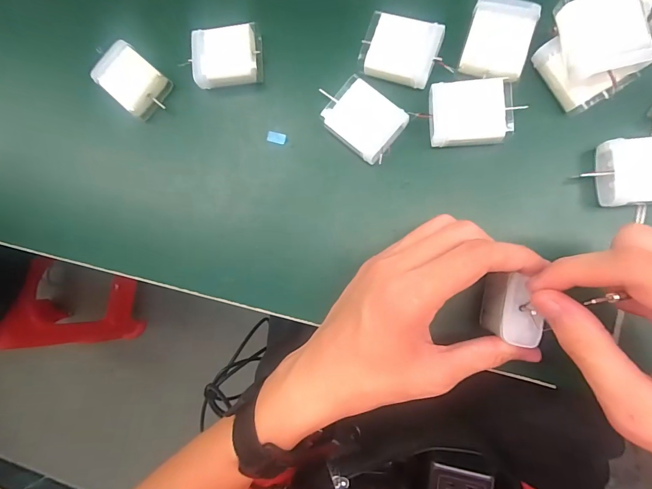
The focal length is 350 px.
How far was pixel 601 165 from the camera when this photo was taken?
23.0cm

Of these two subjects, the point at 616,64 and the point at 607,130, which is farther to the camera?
the point at 607,130

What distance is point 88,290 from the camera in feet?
3.405

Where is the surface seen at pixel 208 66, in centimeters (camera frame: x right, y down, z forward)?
(-8.9, -13.4, 26.3)

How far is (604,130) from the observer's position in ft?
0.769

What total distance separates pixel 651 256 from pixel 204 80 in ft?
0.950

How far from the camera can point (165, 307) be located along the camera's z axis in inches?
42.37

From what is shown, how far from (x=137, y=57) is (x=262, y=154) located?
12.6 centimetres

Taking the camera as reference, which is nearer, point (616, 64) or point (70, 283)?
point (616, 64)

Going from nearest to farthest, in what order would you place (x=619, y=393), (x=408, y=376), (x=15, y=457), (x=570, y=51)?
(x=619, y=393), (x=408, y=376), (x=570, y=51), (x=15, y=457)

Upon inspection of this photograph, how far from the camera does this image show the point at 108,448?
1151mm

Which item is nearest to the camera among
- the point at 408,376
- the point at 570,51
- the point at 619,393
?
the point at 619,393

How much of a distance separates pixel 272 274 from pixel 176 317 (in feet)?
3.222

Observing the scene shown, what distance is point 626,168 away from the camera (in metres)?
0.213

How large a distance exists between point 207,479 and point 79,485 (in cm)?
122.2

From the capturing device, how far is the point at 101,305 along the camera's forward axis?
3.444 ft

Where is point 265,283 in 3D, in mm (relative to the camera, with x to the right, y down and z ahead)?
(-47, 30, 268)

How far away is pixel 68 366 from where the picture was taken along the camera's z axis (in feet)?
3.445

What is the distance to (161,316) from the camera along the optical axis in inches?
43.34

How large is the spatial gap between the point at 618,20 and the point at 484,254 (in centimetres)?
17.0

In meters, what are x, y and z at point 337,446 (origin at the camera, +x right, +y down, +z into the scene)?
(0.009, 0.149, 0.256)

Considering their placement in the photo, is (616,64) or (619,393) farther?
(616,64)

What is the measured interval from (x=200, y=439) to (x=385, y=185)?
24.6 centimetres
